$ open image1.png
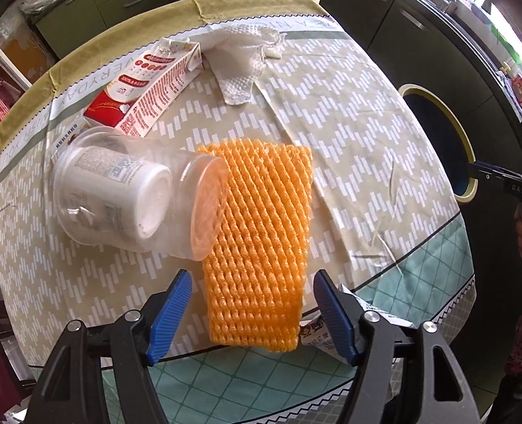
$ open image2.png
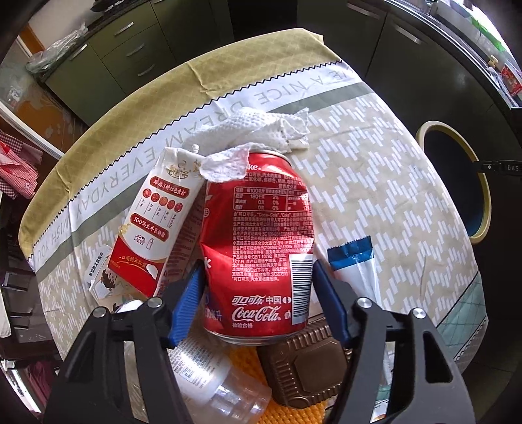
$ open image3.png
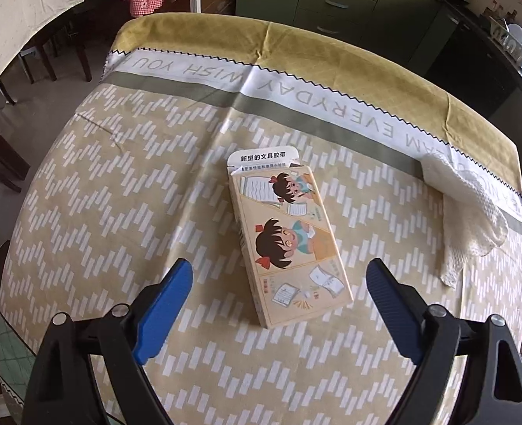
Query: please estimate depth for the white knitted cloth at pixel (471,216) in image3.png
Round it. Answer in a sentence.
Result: The distance between the lens and the white knitted cloth at pixel (471,216) in image3.png is 15 centimeters.
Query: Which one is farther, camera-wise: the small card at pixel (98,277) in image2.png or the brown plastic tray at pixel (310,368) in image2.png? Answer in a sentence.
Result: Of the pair the small card at pixel (98,277) in image2.png and the brown plastic tray at pixel (310,368) in image2.png, the one farther out is the small card.
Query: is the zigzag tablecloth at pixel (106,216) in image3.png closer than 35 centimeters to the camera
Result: Yes
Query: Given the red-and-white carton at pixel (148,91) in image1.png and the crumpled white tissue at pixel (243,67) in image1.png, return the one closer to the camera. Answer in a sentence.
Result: When the red-and-white carton at pixel (148,91) in image1.png and the crumpled white tissue at pixel (243,67) in image1.png are compared by distance to the camera, the closer is the red-and-white carton.
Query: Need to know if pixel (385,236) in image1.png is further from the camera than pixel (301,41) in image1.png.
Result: No
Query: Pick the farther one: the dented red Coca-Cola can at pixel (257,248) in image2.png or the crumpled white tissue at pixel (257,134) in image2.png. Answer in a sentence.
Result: Between the crumpled white tissue at pixel (257,134) in image2.png and the dented red Coca-Cola can at pixel (257,248) in image2.png, the one that lies farther from the camera is the crumpled white tissue.
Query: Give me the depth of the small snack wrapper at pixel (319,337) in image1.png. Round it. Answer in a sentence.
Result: From the lens, the small snack wrapper at pixel (319,337) in image1.png is about 12 centimeters away.
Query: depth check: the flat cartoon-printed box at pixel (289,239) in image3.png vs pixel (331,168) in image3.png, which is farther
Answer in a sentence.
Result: In terms of distance to the camera, between the flat cartoon-printed box at pixel (289,239) in image3.png and pixel (331,168) in image3.png the larger belongs to pixel (331,168) in image3.png.
